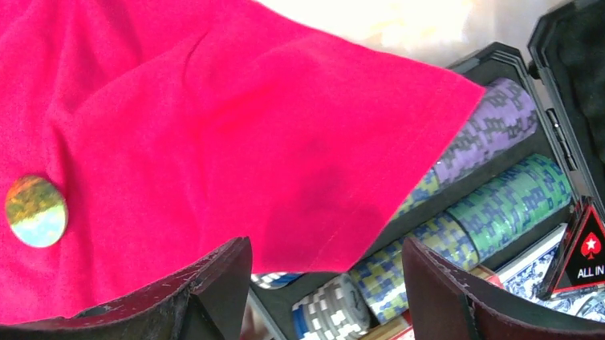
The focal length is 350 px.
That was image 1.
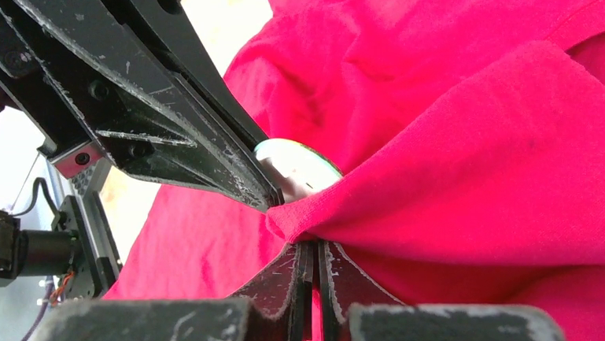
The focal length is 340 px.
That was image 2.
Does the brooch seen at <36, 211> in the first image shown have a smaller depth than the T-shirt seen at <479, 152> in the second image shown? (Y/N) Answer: N
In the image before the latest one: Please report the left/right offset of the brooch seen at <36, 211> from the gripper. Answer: left by 17.5 centimetres
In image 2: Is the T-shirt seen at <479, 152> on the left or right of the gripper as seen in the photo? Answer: right
